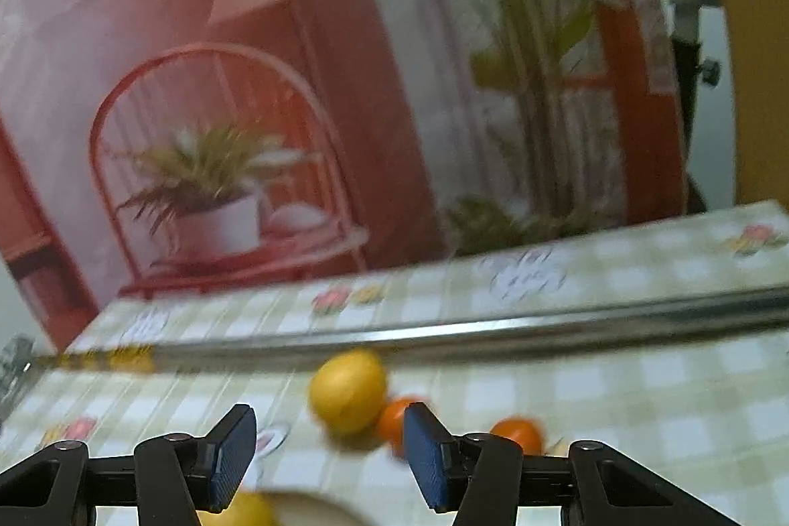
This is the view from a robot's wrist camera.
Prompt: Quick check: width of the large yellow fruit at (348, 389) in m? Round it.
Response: 0.06

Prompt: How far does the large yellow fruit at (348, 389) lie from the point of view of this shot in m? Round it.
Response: 0.33

